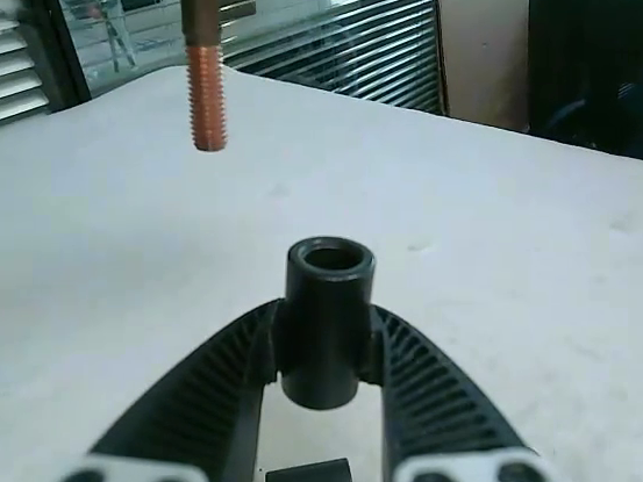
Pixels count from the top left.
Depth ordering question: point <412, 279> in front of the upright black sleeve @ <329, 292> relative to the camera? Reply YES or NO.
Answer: NO
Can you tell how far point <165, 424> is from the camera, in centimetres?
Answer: I'd estimate 9.0 cm.
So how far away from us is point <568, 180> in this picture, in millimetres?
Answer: It's roughly 388 mm from the lens.
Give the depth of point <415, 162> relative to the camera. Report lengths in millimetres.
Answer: Roughly 435 mm.
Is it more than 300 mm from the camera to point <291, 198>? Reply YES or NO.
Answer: YES
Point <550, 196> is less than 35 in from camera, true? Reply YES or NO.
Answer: YES
